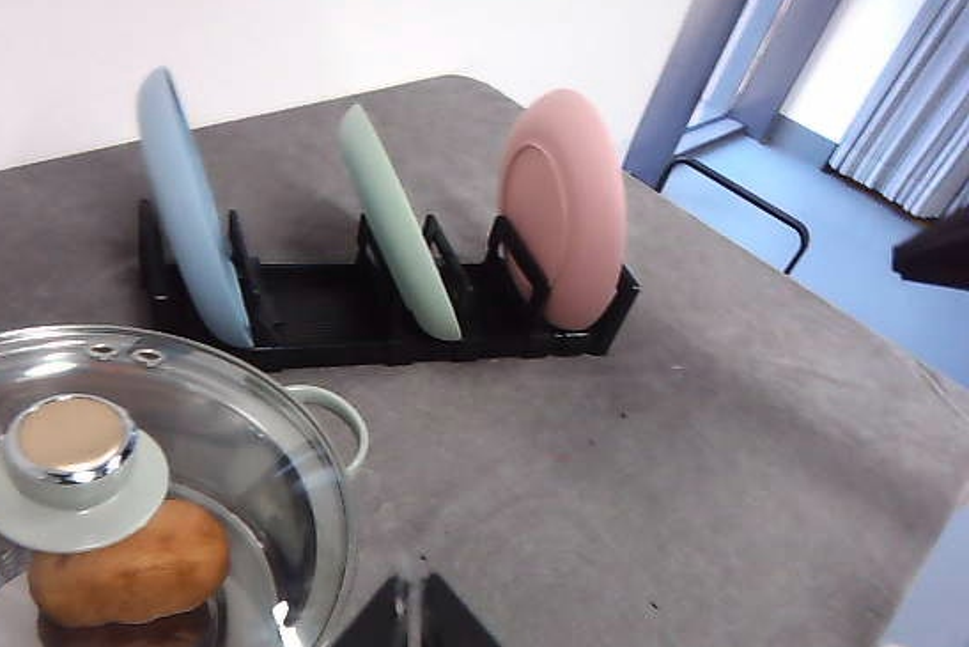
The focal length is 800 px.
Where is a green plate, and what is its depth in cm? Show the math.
Pixel: (399, 222)
Edges: (345, 115), (443, 339)
Span in pixels = √((443 - 345)² + (339 - 115)²) = 244 px
True span ≈ 19.0 cm
Depth = focal length × true span / span in pixels = 800 × 19.0 / 244 = 62.3 cm
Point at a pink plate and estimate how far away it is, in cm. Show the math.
Pixel: (565, 202)
Edges: (545, 322), (582, 96)
Span in pixels = √((582 - 545)² + (322 - 96)²) = 229 px
True span ≈ 18.7 cm
Depth = focal length × true span / span in pixels = 800 × 18.7 / 229 = 65.3 cm
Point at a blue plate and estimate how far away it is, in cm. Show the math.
Pixel: (186, 202)
Edges: (147, 74), (228, 344)
Span in pixels = √((228 - 147)² + (344 - 74)²) = 282 px
True span ≈ 18.5 cm
Depth = focal length × true span / span in pixels = 800 × 18.5 / 282 = 52.5 cm
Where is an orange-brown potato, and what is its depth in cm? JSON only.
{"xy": [131, 564], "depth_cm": 38.9}
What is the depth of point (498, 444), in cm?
64.1
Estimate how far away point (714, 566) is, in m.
0.600
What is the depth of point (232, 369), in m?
0.436
